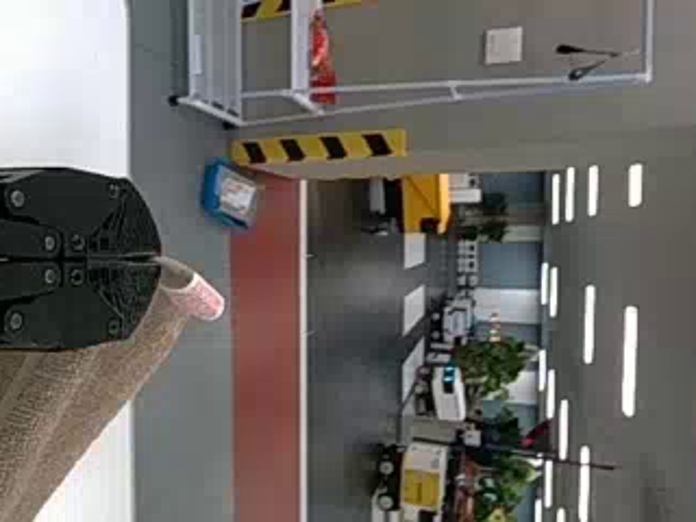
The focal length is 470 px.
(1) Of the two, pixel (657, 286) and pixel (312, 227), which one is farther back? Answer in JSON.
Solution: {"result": "pixel (657, 286)"}
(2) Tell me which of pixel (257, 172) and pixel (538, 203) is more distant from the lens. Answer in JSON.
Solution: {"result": "pixel (538, 203)"}
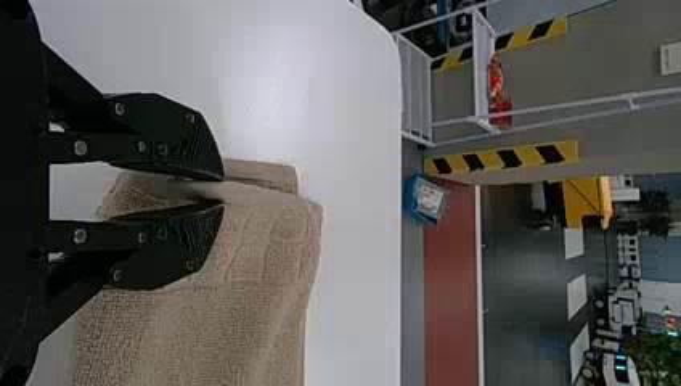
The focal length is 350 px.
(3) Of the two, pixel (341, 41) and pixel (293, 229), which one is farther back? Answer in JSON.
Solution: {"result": "pixel (341, 41)"}
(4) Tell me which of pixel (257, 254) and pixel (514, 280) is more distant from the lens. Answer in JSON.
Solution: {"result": "pixel (514, 280)"}
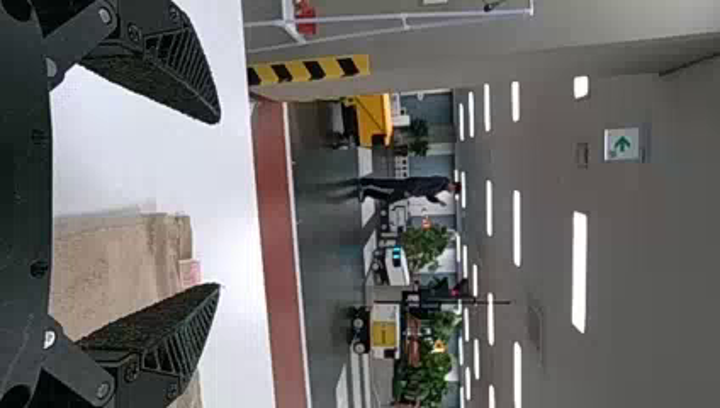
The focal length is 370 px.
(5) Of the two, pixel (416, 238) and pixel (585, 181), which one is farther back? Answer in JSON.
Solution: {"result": "pixel (416, 238)"}
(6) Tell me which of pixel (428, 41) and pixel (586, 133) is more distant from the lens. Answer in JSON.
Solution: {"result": "pixel (586, 133)"}
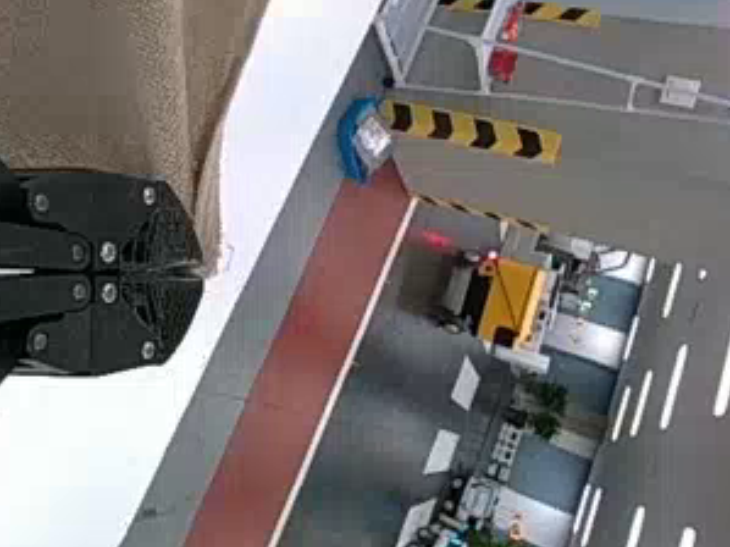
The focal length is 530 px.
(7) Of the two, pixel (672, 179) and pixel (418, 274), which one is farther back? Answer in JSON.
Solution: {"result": "pixel (418, 274)"}
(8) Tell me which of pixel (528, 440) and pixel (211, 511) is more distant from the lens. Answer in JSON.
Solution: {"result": "pixel (528, 440)"}
